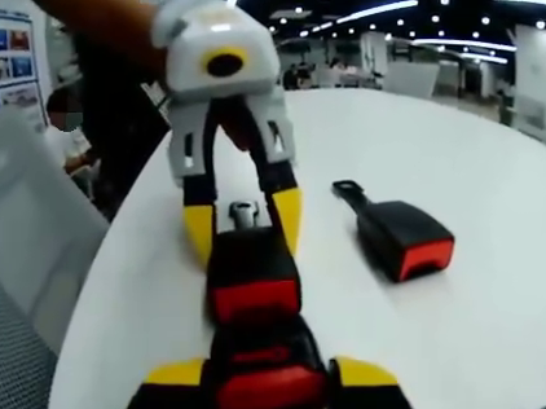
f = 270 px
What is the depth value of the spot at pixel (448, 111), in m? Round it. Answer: About 0.87 metres from the camera.
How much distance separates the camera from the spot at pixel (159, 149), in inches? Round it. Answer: About 22 inches from the camera.
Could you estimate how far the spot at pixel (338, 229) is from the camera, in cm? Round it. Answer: Looks like 22 centimetres.
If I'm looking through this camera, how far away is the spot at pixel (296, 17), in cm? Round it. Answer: It's 514 centimetres away.
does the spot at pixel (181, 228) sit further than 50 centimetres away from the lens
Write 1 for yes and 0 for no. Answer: 0
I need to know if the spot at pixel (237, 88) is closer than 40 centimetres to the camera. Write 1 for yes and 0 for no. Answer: 1
